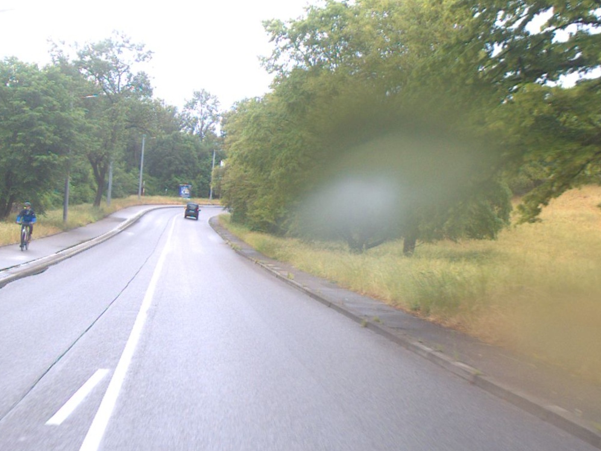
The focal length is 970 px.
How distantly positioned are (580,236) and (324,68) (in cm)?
3862

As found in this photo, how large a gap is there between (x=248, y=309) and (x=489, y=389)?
9571 millimetres

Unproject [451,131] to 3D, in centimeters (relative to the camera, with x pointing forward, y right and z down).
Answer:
(1512, 235, -138)

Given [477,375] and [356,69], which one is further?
[356,69]

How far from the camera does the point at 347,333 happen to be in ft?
50.0

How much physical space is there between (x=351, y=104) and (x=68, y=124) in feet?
71.8

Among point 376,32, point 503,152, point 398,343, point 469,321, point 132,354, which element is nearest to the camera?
point 132,354

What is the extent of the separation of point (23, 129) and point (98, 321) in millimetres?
45634

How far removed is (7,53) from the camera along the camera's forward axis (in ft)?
210

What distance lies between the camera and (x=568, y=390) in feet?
31.0

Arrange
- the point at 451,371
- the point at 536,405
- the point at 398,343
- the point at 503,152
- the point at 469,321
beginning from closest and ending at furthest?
1. the point at 536,405
2. the point at 451,371
3. the point at 398,343
4. the point at 469,321
5. the point at 503,152

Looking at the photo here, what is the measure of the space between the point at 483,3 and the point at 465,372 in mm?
6110

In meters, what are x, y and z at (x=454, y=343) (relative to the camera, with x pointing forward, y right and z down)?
(13.29, 2.10, 1.54)

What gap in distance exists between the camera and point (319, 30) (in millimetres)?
46948

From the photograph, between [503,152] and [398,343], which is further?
[503,152]

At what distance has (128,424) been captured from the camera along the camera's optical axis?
25.5 feet

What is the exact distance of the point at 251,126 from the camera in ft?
156

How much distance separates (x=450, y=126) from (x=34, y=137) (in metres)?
46.7

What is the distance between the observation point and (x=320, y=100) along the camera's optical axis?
150ft

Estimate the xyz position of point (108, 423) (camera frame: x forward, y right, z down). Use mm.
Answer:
(7735, -1528, 1506)

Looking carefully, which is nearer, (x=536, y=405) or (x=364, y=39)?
(x=536, y=405)

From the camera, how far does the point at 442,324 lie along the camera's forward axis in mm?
16471

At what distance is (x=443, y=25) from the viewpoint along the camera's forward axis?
18777 millimetres
